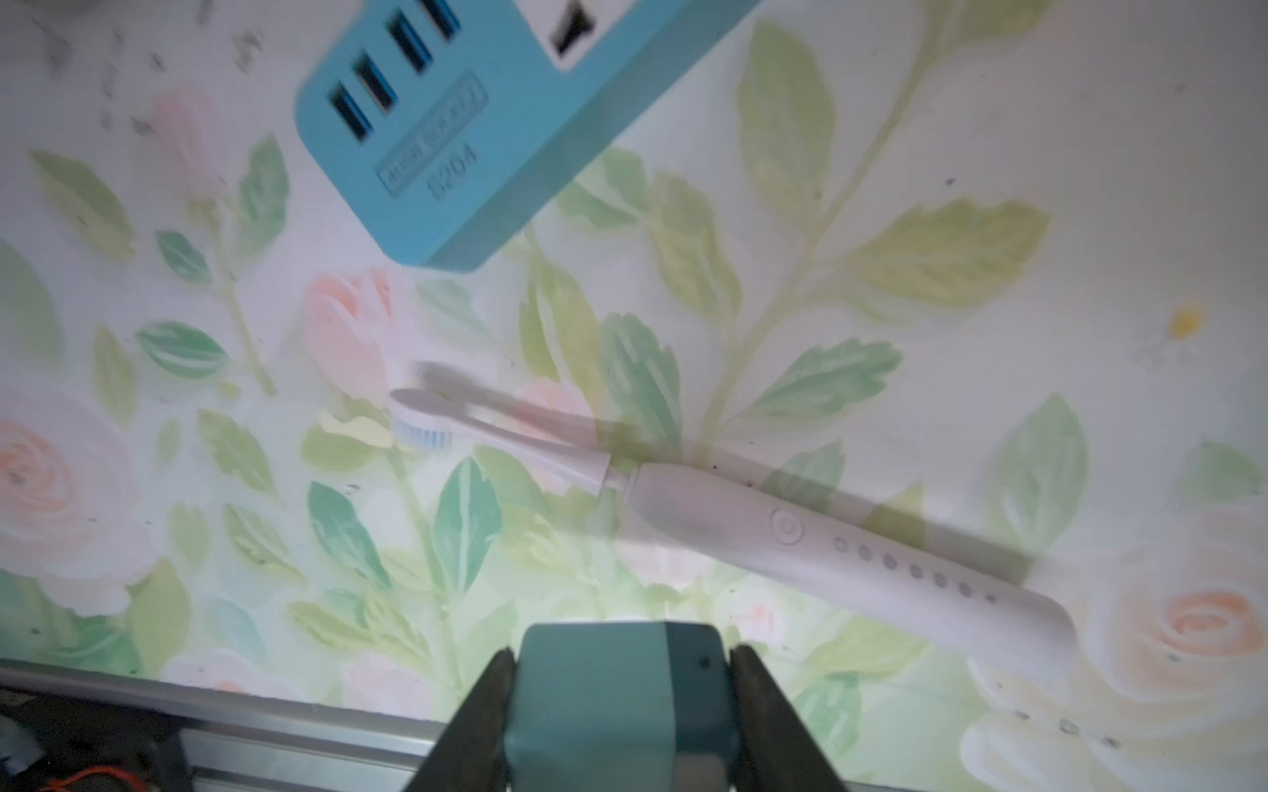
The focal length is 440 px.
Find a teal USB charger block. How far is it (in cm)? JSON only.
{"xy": [459, 103], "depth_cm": 10.5}
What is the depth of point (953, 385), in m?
0.14
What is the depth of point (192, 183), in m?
0.15
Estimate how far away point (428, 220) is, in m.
0.11
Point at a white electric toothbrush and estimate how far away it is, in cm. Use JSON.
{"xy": [940, 600], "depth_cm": 12.9}
